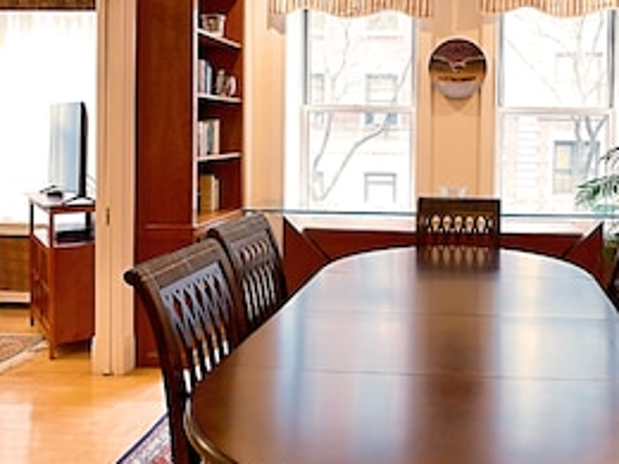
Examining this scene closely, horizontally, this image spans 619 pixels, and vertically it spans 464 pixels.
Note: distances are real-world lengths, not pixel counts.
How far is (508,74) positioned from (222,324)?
3160mm

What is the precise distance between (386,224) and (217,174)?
121 cm

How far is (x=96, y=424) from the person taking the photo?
11.8 feet

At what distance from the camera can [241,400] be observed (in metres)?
1.60

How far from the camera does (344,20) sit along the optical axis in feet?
16.2

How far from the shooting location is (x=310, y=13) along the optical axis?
16.4 feet

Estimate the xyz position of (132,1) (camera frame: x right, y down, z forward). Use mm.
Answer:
(-906, -1221, 3983)

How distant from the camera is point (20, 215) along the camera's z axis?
5.72 metres

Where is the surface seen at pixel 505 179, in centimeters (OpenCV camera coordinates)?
(132, -35, 479)

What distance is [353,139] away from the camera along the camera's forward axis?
503cm

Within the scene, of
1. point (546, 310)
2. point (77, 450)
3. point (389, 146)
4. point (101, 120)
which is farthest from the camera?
point (389, 146)

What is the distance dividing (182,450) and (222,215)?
2.66m

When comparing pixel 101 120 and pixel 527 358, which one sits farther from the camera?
pixel 101 120

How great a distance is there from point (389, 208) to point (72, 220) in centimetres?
197

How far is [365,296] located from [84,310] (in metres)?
2.57

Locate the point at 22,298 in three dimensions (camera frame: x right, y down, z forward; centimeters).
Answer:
(-198, 44, 578)

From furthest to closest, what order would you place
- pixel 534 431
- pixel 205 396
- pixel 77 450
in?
pixel 77 450
pixel 205 396
pixel 534 431

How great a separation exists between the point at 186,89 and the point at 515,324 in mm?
2520

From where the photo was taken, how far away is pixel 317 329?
2.10 meters

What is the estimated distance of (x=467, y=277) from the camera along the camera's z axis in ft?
8.98

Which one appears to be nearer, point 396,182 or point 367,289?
point 367,289

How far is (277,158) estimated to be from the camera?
5016 mm

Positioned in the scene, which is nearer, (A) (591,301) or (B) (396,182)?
(A) (591,301)
